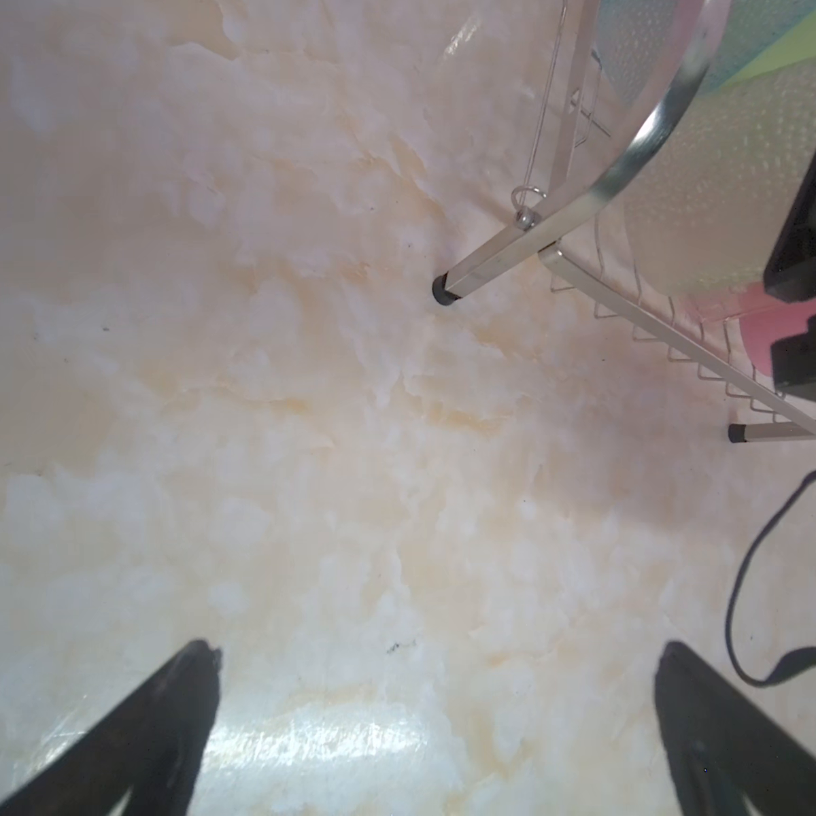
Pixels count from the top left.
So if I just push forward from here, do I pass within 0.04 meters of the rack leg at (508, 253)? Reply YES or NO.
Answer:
NO
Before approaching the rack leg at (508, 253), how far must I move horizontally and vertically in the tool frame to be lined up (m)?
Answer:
0.038 meters right, then 0.053 meters up
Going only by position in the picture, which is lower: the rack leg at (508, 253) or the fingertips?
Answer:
the fingertips
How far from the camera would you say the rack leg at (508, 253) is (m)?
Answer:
0.207 meters
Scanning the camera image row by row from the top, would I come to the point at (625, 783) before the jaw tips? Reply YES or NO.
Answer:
NO
